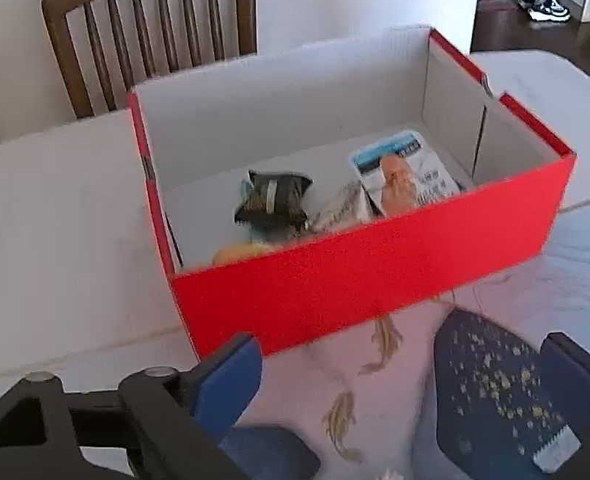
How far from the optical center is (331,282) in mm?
332

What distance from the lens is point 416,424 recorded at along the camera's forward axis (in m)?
0.33

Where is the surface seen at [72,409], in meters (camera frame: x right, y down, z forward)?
(-0.042, 0.031, 0.094)

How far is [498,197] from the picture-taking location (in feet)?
1.08

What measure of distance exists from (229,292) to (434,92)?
1.005ft

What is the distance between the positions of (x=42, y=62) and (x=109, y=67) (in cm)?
18.1

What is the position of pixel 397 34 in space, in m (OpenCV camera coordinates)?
(0.088, -0.185, 0.463)

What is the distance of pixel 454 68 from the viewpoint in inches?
17.58

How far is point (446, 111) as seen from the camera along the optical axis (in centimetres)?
48.7

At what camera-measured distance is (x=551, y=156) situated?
359 millimetres

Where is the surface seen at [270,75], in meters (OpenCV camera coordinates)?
(-0.024, -0.139, 0.454)

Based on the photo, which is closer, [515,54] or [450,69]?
[450,69]

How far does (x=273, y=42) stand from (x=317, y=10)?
0.13 meters

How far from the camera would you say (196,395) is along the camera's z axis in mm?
108

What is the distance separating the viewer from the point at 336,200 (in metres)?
0.41

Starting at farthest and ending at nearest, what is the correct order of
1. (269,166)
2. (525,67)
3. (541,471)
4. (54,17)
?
1. (54,17)
2. (525,67)
3. (269,166)
4. (541,471)

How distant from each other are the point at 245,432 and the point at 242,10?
0.98 metres

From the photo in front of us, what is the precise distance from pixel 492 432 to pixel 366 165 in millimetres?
211

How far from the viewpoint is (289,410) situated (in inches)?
13.59

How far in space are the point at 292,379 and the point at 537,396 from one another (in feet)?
0.54

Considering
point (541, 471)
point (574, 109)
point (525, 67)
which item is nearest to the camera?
point (541, 471)

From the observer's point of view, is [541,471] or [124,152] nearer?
[541,471]
